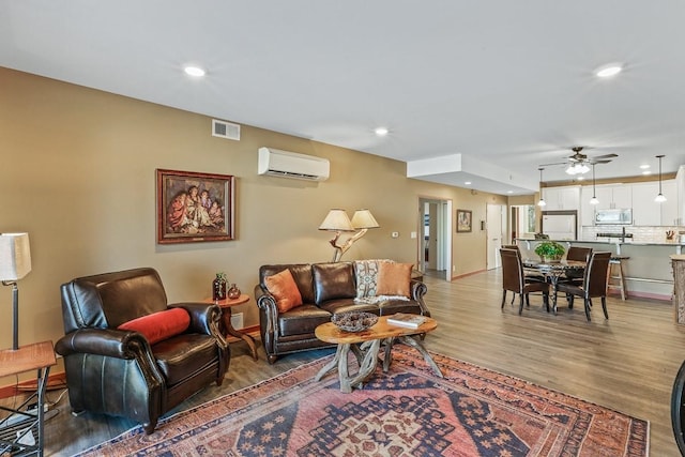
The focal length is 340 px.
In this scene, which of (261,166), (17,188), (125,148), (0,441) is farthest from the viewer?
(261,166)

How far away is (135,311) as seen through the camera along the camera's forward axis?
2.70 m

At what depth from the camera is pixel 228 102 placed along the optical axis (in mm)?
3336

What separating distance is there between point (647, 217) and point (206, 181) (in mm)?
9327

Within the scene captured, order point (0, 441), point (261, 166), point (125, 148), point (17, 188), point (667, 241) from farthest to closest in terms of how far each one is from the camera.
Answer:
point (667, 241)
point (261, 166)
point (125, 148)
point (17, 188)
point (0, 441)

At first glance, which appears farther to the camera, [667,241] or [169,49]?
[667,241]

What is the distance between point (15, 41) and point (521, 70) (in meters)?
3.56

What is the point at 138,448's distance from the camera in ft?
6.68

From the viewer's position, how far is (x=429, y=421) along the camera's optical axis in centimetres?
229

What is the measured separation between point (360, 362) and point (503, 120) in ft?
9.96

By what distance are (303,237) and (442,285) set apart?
382 centimetres

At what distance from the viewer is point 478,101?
10.7 ft

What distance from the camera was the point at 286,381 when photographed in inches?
113

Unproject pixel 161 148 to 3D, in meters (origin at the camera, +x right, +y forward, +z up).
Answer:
(-1.84, 3.42, 0.81)

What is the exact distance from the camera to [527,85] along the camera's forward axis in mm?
2875

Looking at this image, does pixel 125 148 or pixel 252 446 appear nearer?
pixel 252 446

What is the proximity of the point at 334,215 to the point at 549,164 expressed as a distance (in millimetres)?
4521

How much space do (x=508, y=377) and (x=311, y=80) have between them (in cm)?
304

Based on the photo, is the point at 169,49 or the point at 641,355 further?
the point at 641,355

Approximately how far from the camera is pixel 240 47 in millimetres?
2301

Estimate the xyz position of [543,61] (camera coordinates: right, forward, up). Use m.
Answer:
(1.46, 2.46, 1.22)

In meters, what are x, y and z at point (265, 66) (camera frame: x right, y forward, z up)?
(-0.59, 2.58, 1.24)

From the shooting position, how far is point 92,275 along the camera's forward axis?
2883 mm
